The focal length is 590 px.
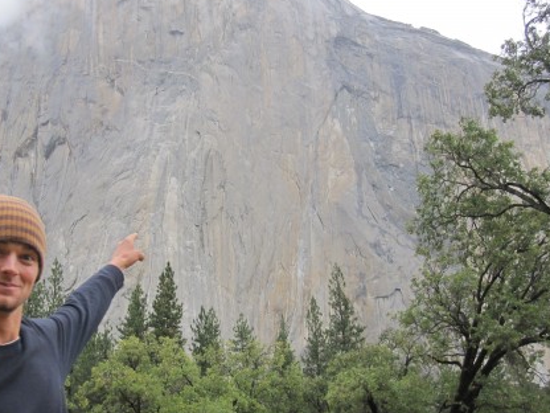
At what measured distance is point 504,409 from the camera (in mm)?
16960

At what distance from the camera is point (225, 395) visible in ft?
67.9

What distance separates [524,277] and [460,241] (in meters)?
1.88

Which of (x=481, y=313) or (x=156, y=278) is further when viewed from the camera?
(x=156, y=278)

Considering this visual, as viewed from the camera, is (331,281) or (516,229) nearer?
(516,229)

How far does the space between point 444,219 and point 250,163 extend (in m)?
59.7

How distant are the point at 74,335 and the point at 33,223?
2.54ft

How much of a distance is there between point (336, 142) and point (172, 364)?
191 ft

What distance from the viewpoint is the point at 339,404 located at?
19.7m

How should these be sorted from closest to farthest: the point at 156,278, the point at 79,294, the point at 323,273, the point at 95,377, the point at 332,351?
the point at 79,294, the point at 95,377, the point at 332,351, the point at 156,278, the point at 323,273

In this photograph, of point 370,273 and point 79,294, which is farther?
point 370,273

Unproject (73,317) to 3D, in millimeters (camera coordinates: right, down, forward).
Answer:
(-1046, 573, 2995)

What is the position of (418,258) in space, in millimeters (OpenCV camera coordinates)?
(17906, 6566, 75542)

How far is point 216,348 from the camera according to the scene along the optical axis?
26.1 metres

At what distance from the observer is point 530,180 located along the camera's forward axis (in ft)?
43.1

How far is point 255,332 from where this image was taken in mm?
63955

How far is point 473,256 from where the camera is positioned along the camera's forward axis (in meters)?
16.4

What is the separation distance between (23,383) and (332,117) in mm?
79889

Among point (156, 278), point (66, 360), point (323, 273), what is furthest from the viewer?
point (323, 273)

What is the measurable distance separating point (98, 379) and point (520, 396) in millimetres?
14251

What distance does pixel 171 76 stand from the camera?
75.4 meters

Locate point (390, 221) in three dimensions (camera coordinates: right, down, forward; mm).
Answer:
(14719, 1958, 76885)

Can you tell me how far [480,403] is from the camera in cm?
1698
